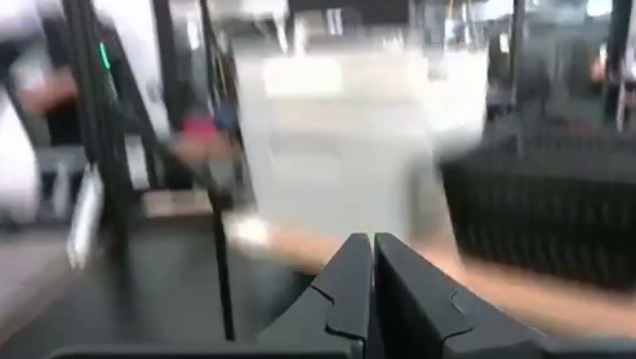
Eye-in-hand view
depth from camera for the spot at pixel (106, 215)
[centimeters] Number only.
76.7
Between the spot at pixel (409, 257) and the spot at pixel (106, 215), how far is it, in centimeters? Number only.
78.7
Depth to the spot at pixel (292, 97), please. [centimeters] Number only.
26.2
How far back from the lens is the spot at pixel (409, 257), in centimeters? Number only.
8.8
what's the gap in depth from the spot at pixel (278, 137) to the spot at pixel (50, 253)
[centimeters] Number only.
39.6
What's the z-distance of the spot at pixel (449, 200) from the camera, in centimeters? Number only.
23.2
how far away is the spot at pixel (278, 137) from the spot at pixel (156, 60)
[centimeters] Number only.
285.1
